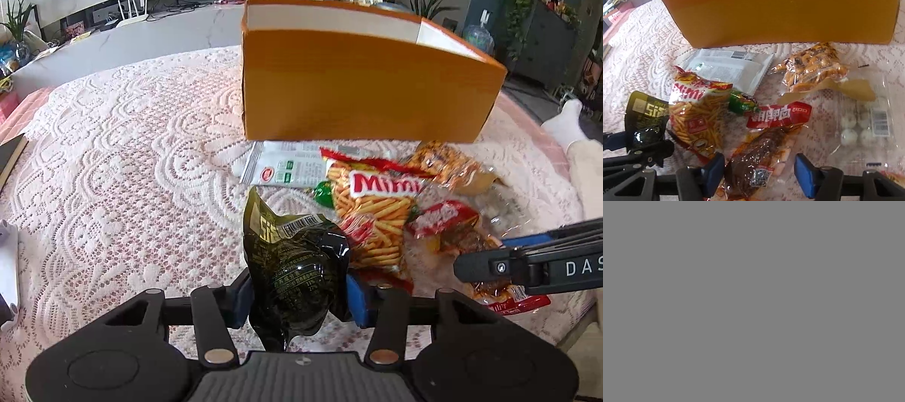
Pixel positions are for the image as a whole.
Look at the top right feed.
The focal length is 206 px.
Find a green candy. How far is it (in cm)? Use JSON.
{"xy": [741, 103], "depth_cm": 19.9}
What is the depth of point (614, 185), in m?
0.105
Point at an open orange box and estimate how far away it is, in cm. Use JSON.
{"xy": [790, 15], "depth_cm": 22.1}
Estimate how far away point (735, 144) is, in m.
0.206
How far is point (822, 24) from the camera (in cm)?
22.1
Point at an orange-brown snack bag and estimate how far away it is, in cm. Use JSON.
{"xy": [812, 67], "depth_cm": 18.6}
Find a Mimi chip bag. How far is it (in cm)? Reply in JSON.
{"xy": [700, 117], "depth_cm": 17.8}
